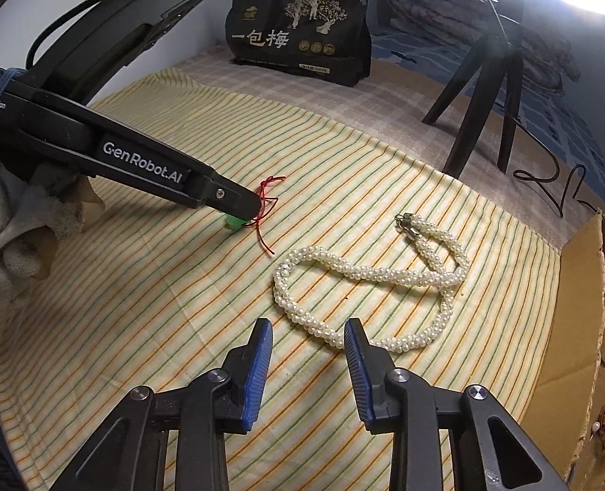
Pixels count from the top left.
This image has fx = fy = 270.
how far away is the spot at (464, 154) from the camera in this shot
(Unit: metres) 0.192
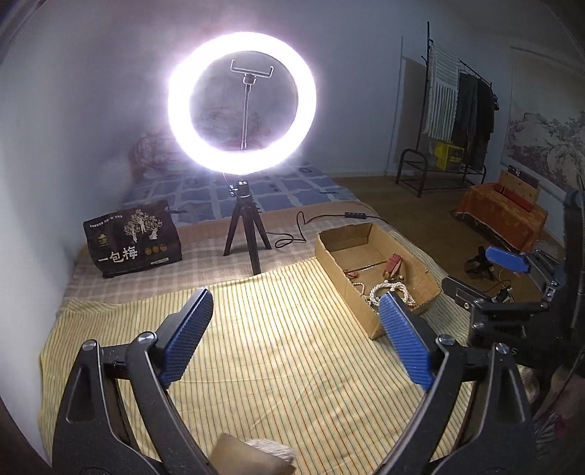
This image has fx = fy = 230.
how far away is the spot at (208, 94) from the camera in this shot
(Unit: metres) 0.299
